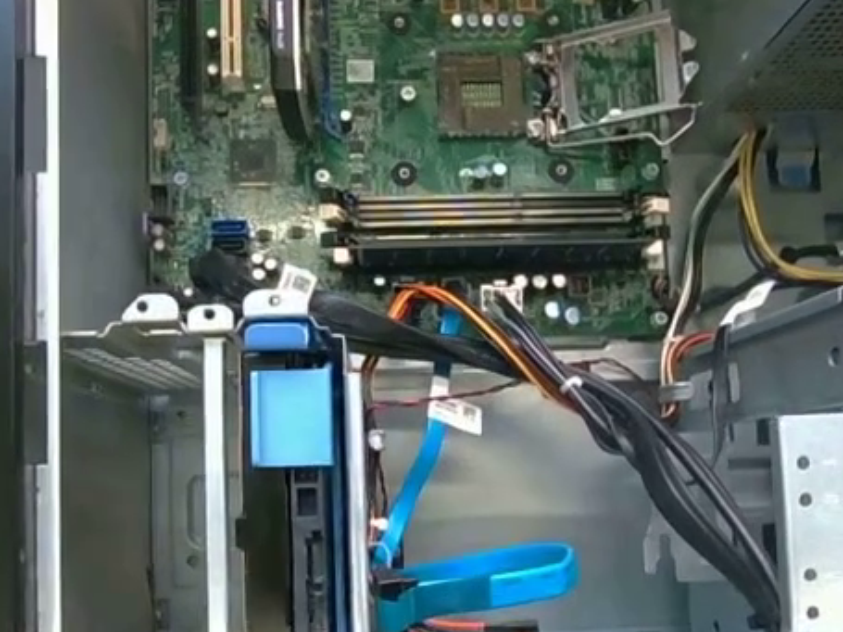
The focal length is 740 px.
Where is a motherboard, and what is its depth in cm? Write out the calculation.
Position in the image: (360, 126)
Edges: (150, 153), (662, 153)
Size in the image = 662 - 150 = 512 px
Actual size ≈ 24.3 cm
Depth = focal length · actual size / size in the image = 740 · 24.3 / 512 = 35.1 cm
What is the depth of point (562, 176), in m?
0.35
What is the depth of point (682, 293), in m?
0.34
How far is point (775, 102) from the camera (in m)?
0.32
